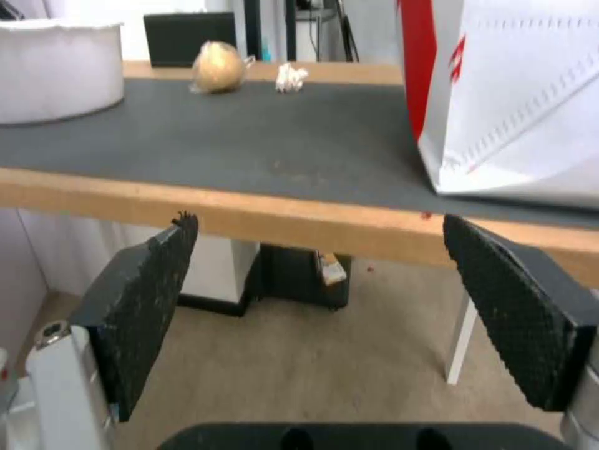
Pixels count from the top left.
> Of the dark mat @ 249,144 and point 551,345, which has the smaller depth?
point 551,345
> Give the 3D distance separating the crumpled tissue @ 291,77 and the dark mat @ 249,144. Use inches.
8.7 inches
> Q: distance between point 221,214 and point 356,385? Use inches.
38.2 inches
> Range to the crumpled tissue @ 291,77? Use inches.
21.0 inches
